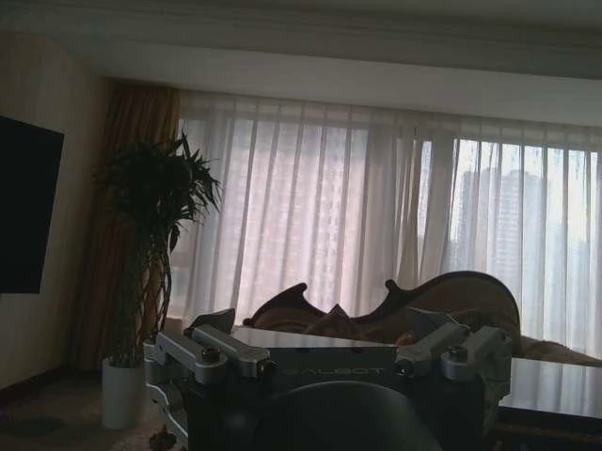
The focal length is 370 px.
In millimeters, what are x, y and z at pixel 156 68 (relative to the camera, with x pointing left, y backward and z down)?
(1023, -2573, -1133)

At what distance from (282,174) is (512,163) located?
1.875m

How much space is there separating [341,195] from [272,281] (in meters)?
0.882

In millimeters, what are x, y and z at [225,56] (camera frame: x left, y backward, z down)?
(483, -2293, -1078)

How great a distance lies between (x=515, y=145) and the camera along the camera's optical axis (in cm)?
302.4

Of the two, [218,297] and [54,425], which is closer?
[54,425]

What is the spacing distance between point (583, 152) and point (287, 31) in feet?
8.463

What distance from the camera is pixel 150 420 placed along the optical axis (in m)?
2.154

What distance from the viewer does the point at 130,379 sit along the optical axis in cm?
206.4

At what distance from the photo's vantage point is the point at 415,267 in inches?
114.70

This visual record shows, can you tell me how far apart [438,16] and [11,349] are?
10.518 feet

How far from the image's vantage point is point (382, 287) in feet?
9.460

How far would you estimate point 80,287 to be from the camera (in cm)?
281.2

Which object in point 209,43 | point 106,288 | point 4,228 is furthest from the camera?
point 106,288

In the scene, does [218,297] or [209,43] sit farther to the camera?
[218,297]

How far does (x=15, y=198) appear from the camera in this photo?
1.972m

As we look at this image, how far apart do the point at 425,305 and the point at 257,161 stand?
5.606 ft

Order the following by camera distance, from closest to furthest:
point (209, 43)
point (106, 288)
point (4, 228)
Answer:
point (4, 228) → point (209, 43) → point (106, 288)

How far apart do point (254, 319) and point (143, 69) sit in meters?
1.914

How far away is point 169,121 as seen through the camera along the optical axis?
2.936 m

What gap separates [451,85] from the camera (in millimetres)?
2365

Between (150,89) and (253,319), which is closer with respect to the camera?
(253,319)

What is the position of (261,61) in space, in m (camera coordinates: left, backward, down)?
(0.258, -2.316, -1.059)
